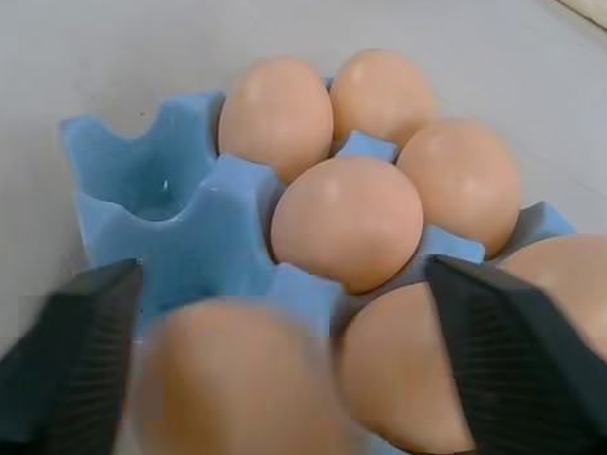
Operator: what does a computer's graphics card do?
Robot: it works out the images that get shown on the screen.
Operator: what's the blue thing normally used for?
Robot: holding and protecting eggs
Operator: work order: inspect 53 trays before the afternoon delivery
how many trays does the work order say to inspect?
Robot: 53 trays
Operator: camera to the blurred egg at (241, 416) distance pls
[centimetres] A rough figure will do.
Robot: 9 cm
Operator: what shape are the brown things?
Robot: they're rounded ovals.
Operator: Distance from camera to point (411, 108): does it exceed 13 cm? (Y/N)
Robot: Y
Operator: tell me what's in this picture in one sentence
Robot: a blue tray of brown eggs sits on a pale surface, with a blurry egg and two dark gripper fingers up close.
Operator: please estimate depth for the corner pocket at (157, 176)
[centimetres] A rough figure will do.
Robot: 18 cm
